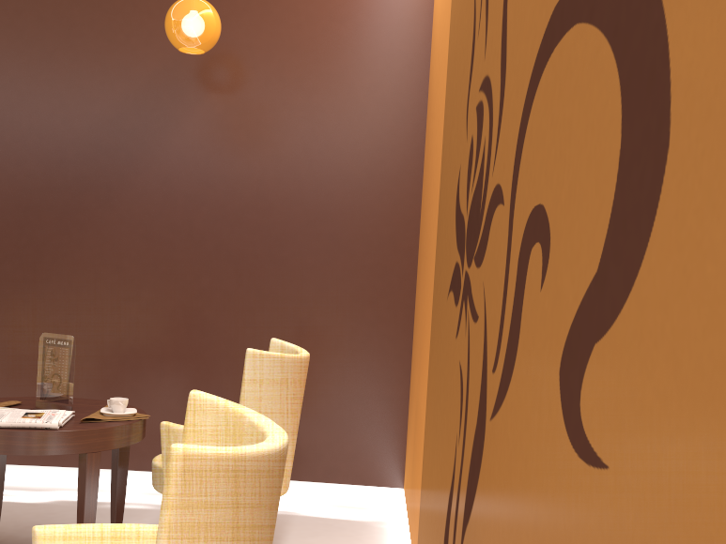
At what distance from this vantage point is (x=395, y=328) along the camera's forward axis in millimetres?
4989

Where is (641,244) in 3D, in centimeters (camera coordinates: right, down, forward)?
(25, -2, 76)

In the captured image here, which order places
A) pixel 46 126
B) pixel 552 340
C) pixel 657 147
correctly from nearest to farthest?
1. pixel 657 147
2. pixel 552 340
3. pixel 46 126

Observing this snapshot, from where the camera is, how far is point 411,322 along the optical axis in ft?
16.4

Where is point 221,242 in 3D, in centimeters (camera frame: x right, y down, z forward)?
(-85, -18, 499)

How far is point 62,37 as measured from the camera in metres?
4.94

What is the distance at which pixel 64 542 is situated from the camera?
1975mm

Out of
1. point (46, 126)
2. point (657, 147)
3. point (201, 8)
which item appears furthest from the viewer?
point (46, 126)

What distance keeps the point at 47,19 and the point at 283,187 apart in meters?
1.72

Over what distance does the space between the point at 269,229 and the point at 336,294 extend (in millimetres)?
563

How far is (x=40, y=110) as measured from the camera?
493 centimetres

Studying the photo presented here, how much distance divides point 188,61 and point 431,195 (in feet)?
6.26

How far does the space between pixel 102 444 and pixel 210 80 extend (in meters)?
2.54

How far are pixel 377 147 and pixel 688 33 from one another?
437cm

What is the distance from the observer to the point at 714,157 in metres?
0.61

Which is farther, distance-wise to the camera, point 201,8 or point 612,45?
point 201,8

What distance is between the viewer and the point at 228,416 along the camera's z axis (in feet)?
6.52

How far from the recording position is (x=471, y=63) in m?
2.44

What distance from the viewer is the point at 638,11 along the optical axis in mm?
819

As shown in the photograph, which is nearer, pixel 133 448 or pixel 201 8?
pixel 201 8

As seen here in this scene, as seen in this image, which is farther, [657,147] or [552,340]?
[552,340]

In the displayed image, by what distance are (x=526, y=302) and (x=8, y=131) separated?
438cm

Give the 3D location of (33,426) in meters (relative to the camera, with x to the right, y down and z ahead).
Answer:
(-1.26, 0.59, 3.12)
